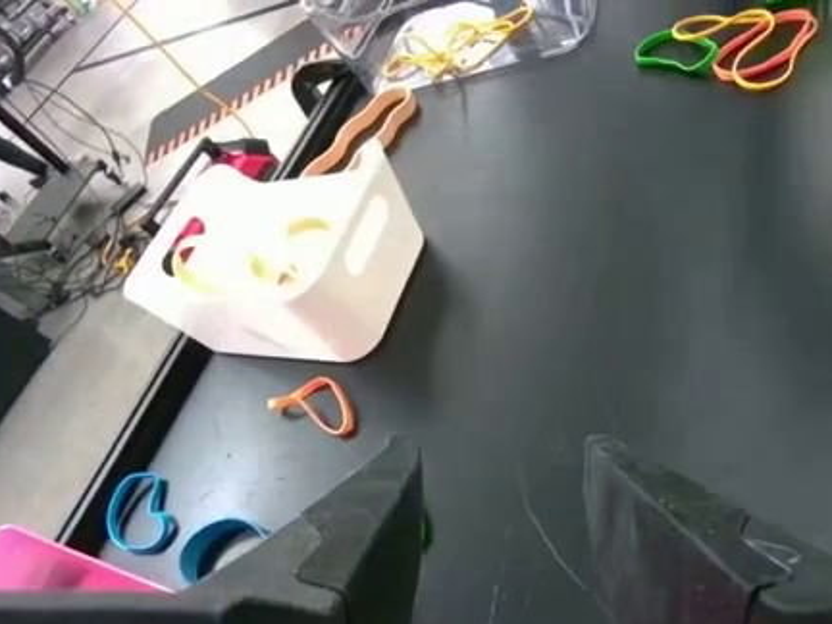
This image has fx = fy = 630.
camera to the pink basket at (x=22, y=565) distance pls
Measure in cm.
38.8cm
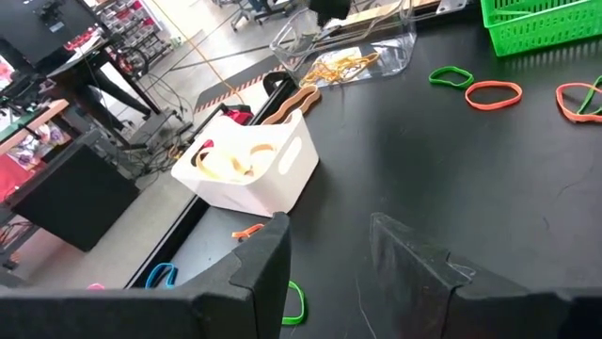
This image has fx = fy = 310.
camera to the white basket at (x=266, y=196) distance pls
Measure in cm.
38.0cm
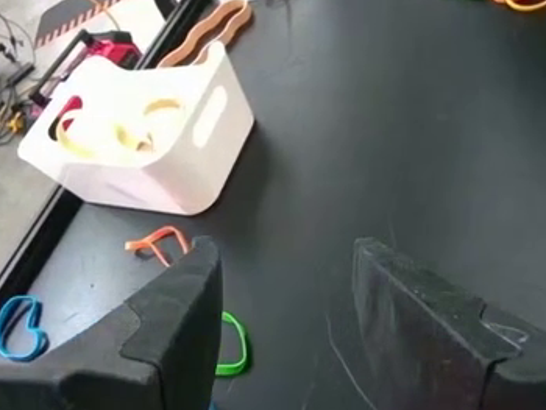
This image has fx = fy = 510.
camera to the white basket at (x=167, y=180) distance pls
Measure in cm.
39.3cm
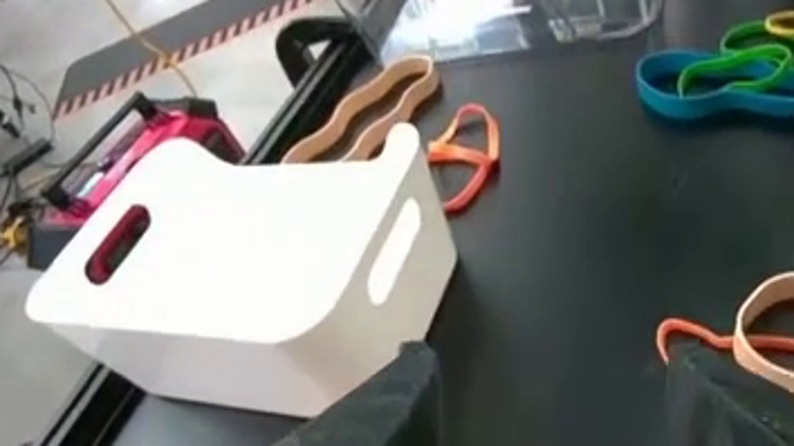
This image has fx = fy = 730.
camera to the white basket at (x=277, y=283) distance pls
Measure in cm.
43.8cm
